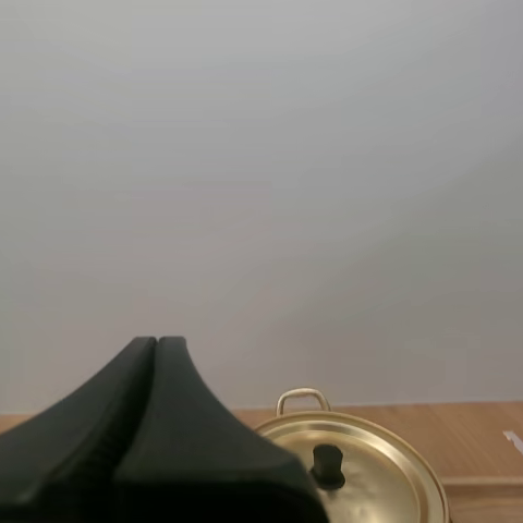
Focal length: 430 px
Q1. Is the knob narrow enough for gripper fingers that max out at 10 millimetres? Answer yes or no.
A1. no

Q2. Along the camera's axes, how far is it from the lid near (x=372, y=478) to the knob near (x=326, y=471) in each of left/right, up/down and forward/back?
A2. 40 millimetres left, 12 millimetres up and 12 millimetres back

